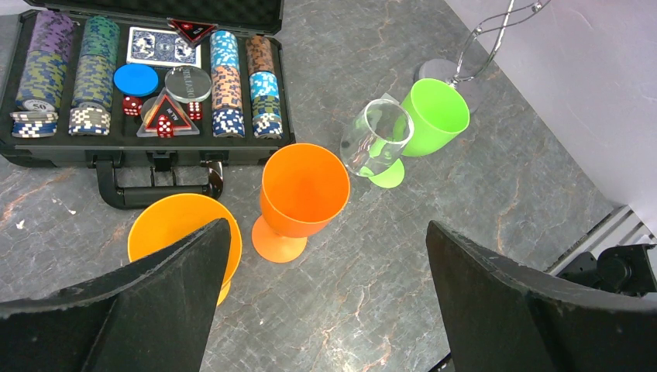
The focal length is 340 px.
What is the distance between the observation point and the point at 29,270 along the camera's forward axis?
35.4 cm

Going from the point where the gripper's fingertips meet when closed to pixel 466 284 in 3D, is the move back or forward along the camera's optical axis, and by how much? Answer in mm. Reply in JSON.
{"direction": "back", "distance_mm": 44}

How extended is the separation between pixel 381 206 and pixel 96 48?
435 millimetres

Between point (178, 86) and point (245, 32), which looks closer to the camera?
point (178, 86)

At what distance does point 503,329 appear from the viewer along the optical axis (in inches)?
3.28

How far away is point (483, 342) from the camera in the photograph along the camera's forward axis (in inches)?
3.71

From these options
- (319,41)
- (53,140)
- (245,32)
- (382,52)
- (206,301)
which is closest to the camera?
(206,301)

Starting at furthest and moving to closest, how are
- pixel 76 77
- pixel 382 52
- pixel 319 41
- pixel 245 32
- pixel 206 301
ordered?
pixel 382 52
pixel 319 41
pixel 245 32
pixel 76 77
pixel 206 301

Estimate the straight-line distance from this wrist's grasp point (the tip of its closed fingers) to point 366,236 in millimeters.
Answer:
350

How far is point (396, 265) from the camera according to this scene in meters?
0.487

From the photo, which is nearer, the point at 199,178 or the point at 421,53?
the point at 199,178

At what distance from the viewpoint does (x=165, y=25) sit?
472 mm

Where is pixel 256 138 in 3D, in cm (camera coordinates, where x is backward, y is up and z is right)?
(-44.5, 6.5, -10.3)

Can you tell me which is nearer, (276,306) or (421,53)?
(276,306)

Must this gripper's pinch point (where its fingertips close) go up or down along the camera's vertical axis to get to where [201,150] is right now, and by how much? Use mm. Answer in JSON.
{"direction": "up", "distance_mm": 64}

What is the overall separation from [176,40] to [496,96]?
2.101 feet

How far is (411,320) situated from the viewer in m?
0.458

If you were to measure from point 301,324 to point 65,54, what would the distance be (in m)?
0.440

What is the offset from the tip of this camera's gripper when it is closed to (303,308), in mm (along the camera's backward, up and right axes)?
(-272, -135, -36)

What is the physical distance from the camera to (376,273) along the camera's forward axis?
0.472 meters

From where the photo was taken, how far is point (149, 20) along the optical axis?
1.532 feet

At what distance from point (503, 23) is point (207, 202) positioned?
548 mm

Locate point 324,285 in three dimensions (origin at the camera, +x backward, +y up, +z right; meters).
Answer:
(-0.443, -0.130, -0.013)

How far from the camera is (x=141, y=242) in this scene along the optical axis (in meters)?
0.265

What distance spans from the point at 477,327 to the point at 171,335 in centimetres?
8.8

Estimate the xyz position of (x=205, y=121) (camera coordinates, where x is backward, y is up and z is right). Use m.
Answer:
(-0.434, 0.086, -0.167)
